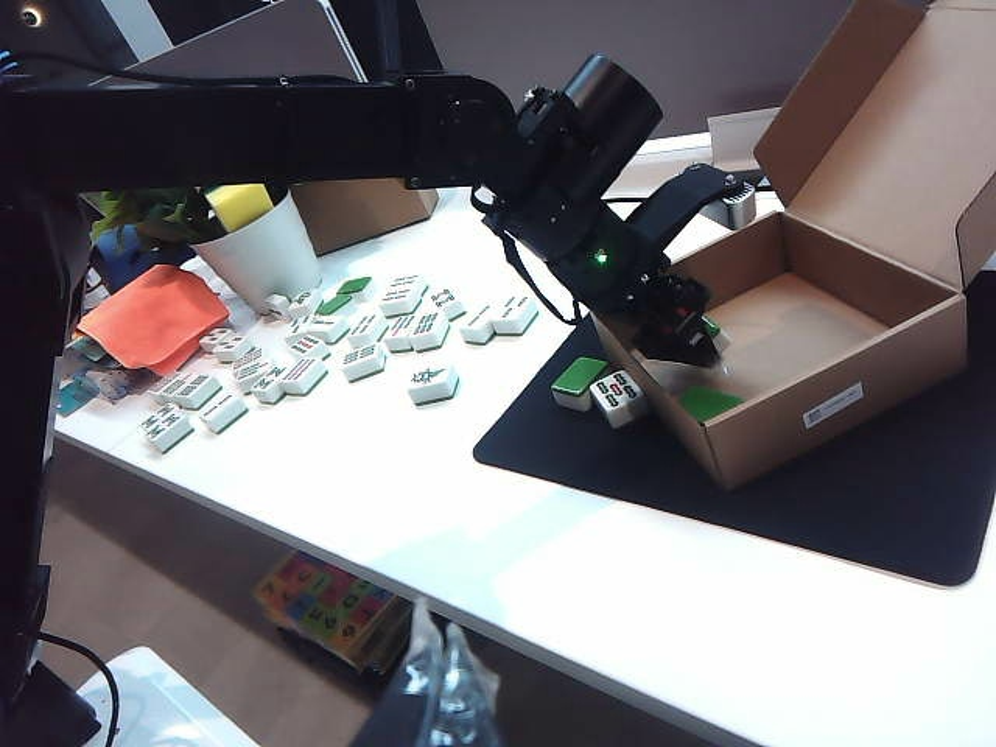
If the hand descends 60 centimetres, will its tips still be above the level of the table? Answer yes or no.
no

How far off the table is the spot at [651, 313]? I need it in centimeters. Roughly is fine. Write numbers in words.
eleven centimetres

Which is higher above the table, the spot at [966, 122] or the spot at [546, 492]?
the spot at [966, 122]

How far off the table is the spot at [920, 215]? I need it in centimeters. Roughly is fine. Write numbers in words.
seven centimetres

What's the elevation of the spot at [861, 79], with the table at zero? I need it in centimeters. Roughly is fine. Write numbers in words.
fourteen centimetres

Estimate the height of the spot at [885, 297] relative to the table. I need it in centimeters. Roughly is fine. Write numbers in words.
three centimetres

